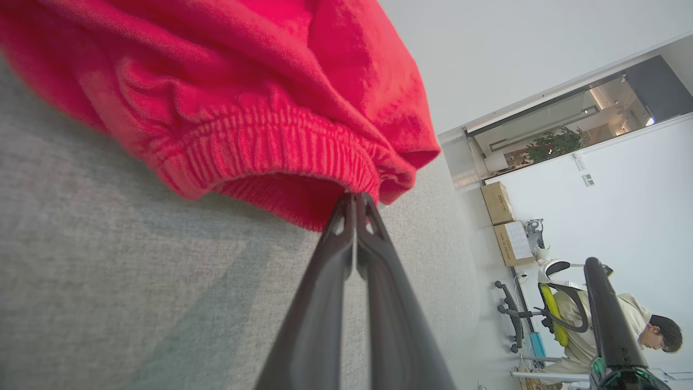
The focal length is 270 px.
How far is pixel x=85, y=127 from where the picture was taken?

3.0 in

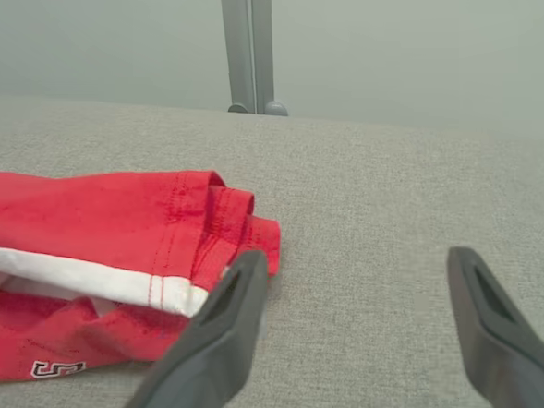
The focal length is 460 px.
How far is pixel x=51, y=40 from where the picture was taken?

29.8 in

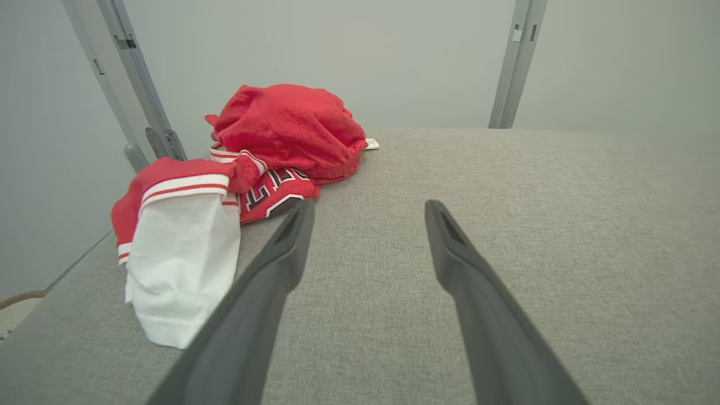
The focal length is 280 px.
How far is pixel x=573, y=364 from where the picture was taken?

6.2 in

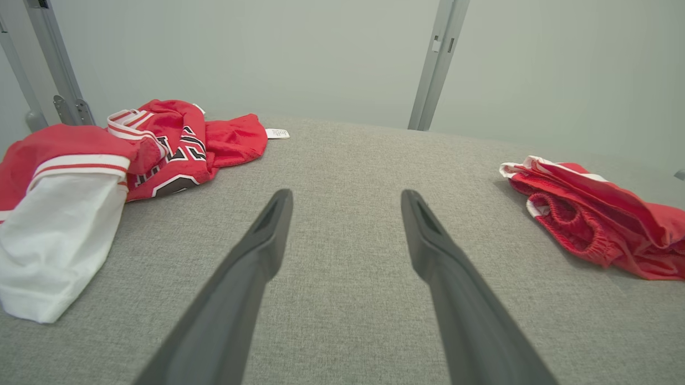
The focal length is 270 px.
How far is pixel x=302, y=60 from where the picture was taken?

25.4 in

